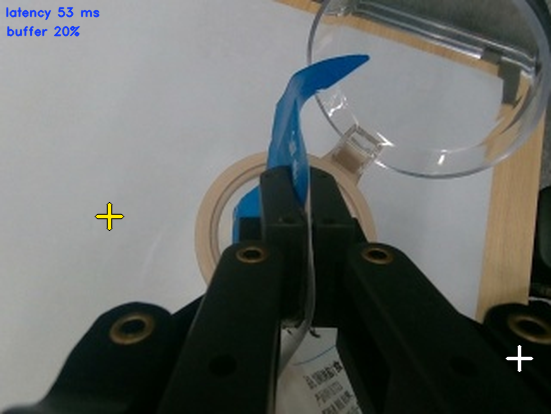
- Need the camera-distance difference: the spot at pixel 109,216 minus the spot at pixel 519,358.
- About 0.189 m.
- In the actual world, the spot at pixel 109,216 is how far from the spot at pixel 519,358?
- About 0.241 m.
